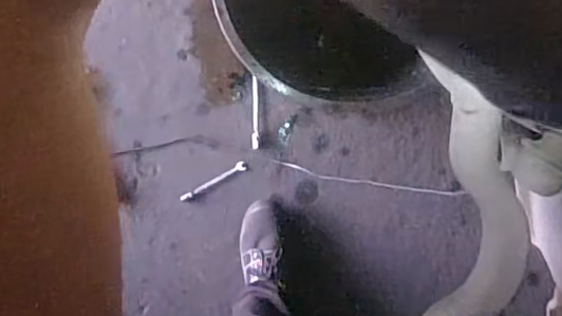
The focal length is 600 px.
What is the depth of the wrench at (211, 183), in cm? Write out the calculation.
Edge pixels: (180, 201), (248, 163)
True span across the line of sight ≈ 18.4 cm
Span in the image = √((248 − 180)² + (201 − 163)²) = 78 px
Distance = focal length × true span / span in the image = 600 × 18.4 / 78 = 141.5 cm
